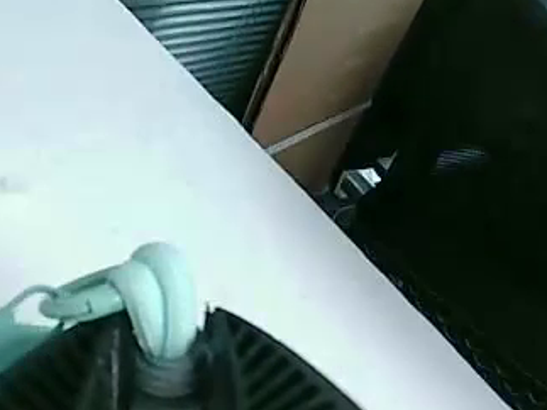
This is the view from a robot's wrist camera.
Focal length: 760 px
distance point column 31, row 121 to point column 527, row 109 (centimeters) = 33
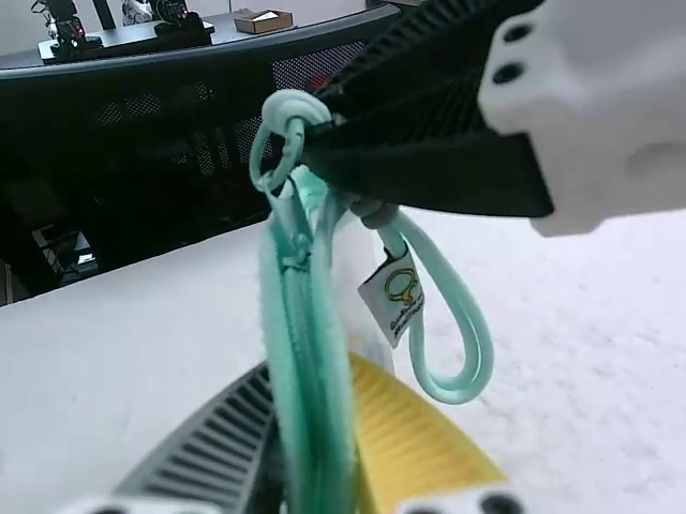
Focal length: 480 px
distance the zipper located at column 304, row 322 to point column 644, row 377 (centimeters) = 30
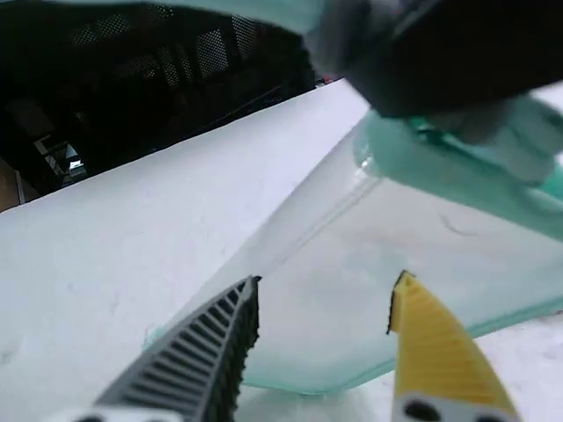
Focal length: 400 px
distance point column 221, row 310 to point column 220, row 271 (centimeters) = 23
